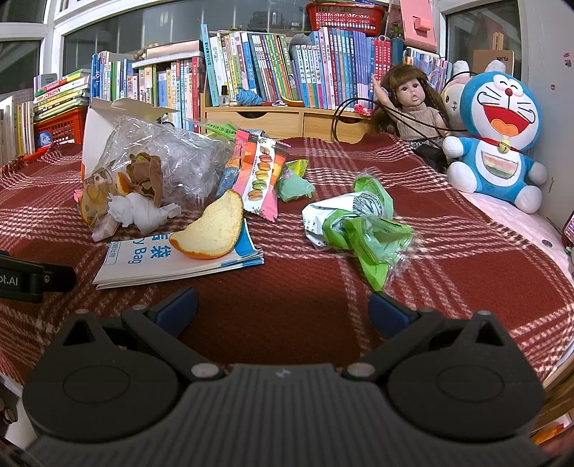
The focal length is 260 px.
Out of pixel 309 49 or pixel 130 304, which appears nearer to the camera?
pixel 130 304

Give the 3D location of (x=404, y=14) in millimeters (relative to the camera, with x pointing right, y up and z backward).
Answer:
(328, 583, -497)

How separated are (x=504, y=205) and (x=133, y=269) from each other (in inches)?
19.88

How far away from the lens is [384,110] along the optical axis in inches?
21.24

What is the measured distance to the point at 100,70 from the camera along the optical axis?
0.507 m

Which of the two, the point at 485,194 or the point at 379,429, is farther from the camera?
the point at 485,194

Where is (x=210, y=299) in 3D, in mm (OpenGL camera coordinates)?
(-43, -42, -148)

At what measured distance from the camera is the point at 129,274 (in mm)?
154

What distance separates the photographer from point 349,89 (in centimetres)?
61.6

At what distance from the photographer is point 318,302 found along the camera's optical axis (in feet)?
0.496

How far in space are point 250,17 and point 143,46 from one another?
41.3cm

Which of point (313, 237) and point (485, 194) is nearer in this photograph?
point (313, 237)

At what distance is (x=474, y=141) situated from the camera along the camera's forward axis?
0.366 meters

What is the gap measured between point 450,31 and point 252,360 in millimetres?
1021

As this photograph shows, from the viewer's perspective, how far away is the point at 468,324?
0.069m

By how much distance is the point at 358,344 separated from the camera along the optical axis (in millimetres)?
123

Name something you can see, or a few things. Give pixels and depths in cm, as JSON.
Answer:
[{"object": "blue plush toy", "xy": [498, 137], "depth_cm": 32.2}, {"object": "books", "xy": [287, 64], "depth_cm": 61.2}, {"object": "doll", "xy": [409, 107], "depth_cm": 50.1}, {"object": "crumpled green wrapper", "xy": [362, 223], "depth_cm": 16.4}, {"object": "flat folded paper bag", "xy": [172, 262], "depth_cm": 17.3}, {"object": "macaron wrapper", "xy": [259, 169], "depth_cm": 23.3}]

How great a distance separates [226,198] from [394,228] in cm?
12.4
